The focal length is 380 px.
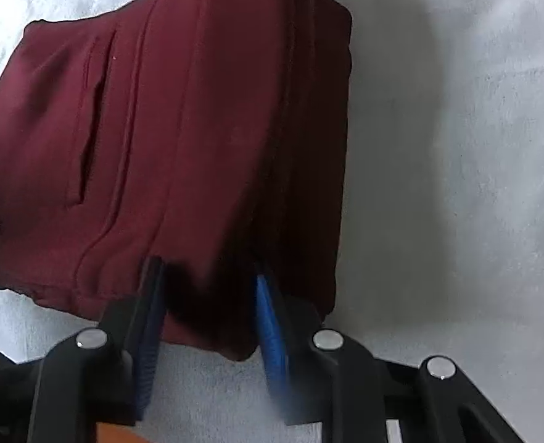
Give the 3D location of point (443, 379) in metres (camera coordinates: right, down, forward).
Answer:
(0.039, 0.036, 0.073)

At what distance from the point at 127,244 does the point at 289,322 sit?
83 millimetres

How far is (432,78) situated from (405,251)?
87mm

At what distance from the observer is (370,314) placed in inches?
6.58

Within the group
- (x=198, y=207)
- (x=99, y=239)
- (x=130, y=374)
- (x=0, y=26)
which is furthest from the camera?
(x=0, y=26)

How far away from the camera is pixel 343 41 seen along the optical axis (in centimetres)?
18.2

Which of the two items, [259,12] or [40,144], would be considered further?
[40,144]

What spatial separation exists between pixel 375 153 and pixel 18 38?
1.524 ft

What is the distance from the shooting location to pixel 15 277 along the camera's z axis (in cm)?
16.9

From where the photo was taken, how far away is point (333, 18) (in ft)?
0.591

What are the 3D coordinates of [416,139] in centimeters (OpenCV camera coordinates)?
(7.1, -3.7, 17.1)

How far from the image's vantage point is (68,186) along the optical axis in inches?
6.59

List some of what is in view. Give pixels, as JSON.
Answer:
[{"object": "pants", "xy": [182, 125]}]

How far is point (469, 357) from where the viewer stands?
0.480 ft

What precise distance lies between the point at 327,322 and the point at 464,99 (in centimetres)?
12.7

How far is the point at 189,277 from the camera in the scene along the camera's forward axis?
0.124 meters

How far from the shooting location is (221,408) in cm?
18.7

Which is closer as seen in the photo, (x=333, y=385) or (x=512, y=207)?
(x=333, y=385)
